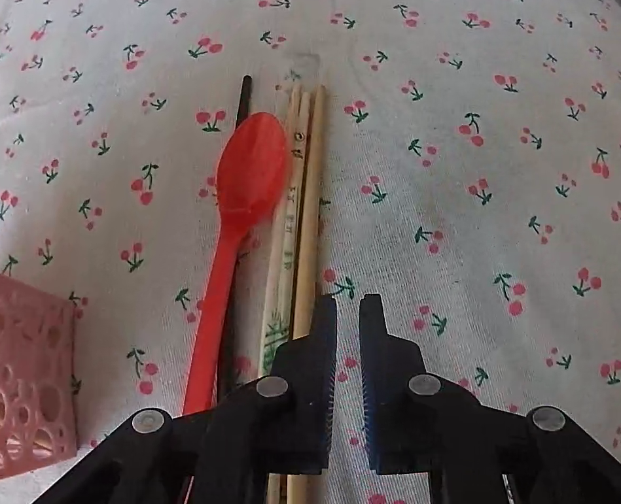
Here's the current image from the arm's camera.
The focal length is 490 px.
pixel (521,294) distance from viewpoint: 0.151m
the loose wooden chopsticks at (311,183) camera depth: 0.159m
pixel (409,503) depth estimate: 0.130m
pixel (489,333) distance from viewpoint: 0.148m
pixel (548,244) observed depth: 0.156m
